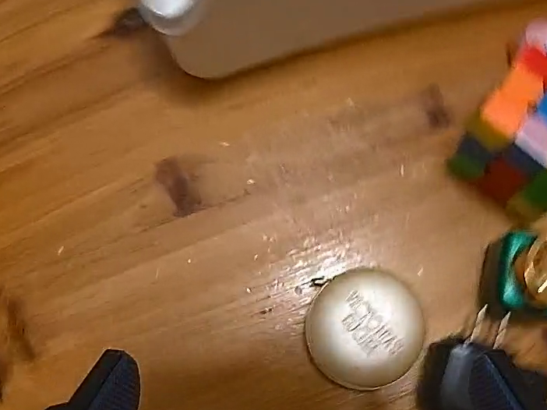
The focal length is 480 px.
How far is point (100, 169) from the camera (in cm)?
21.6
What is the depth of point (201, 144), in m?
0.220
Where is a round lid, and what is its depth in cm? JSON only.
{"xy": [365, 320], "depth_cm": 18.4}
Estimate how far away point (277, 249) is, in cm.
20.9
